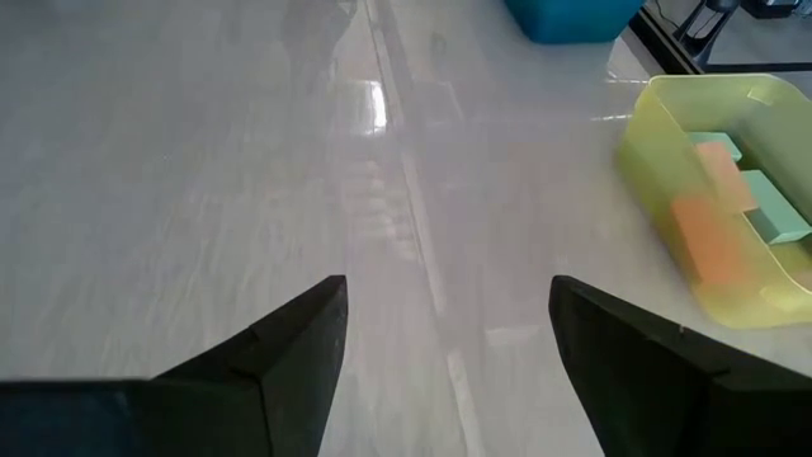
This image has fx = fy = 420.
Prompt: what is distance of the pale green block near (782,227) to the camera
Give it in inches. Use a full sentence.
Response: Seen from the camera, the pale green block near (782,227) lies at a depth of 11.9 inches.

Prompt: From the fingertips, how far forward (along the gripper axis) is the orange block near (714,255)? Give it in inches. Use a full sentence.
Response: Along where the gripper points, the separation between its tips and the orange block near (714,255) is 5.7 inches.

Prompt: Tell me the gap between the fingertips and the yellow bin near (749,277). Give it in inches. Use a full sentence.
Response: The separation between the fingertips and the yellow bin measures 9.2 inches.

